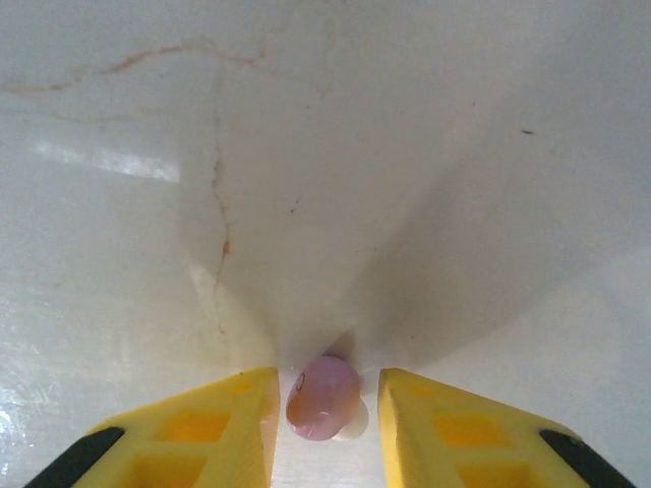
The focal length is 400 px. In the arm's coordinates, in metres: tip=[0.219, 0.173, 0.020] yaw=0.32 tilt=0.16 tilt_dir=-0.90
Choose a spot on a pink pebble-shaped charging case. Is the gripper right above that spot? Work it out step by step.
Pink pebble-shaped charging case: pixel (323, 395)
Going straight down, the gripper lands at: (329, 387)
Gap right in the image: about -0.001 m
Gap up in the image: about 0.000 m
Image right, in the arm's axes = (cos(yaw), sin(yaw)) = (cos(0.32), sin(0.32)) = (0.949, 0.315)
Image up, in the arm's axes = (-sin(yaw), cos(yaw)) = (-0.315, 0.949)
Move = gap right * image right + gap up * image up = -0.001 * (0.949, 0.315) + 0.000 * (-0.315, 0.949) = (-0.001, 0.000) m
Target = tip + move = (0.219, 0.173) + (-0.001, 0.000) = (0.218, 0.173) m
Length of the move = sqrt((-0.001)^2 + 0.000^2) = 0.001 m
Lined up (within 0.02 m)? 0.001 < 0.02, so yes
